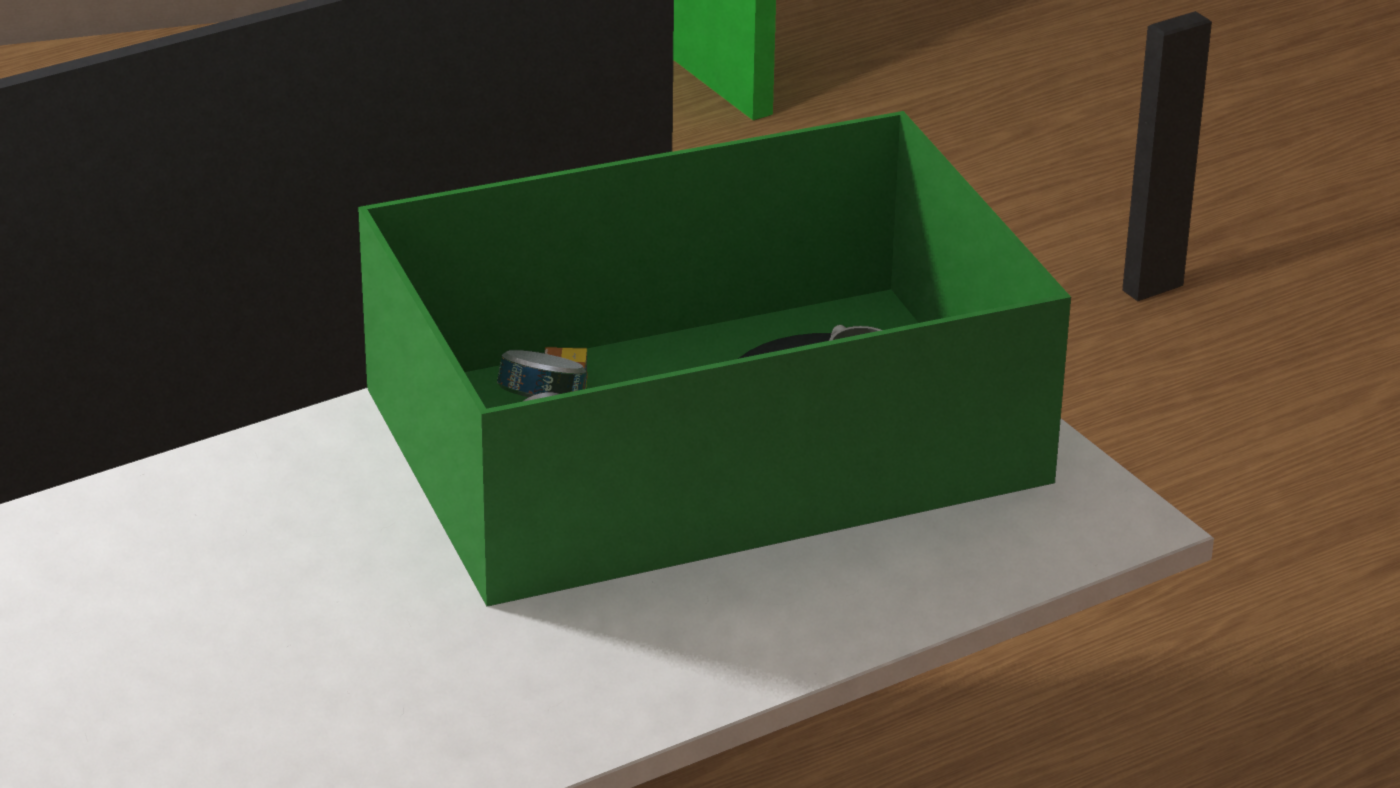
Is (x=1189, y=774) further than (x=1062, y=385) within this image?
Yes

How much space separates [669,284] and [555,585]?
47.7 centimetres

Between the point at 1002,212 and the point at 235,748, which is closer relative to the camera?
the point at 235,748

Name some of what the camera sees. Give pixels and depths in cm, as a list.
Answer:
- can [539,373]: 330.4 cm

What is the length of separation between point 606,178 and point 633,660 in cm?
58.1

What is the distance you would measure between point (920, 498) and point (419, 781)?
2.059 ft

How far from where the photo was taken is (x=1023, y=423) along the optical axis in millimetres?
3319

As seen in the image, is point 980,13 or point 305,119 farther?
point 980,13

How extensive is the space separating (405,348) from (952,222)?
0.594 metres

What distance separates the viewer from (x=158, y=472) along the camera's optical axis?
3372mm

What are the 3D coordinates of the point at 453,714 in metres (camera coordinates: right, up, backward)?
(-0.224, -0.292, -3.056)

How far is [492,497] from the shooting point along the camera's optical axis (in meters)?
3.127

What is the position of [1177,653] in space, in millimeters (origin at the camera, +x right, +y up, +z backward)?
(663, -360, -4662)

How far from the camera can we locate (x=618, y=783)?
300.5 cm

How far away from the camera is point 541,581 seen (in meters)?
3.201

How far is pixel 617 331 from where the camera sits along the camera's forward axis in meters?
3.573

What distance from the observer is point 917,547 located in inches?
129.22

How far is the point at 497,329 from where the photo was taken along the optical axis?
351.5 cm
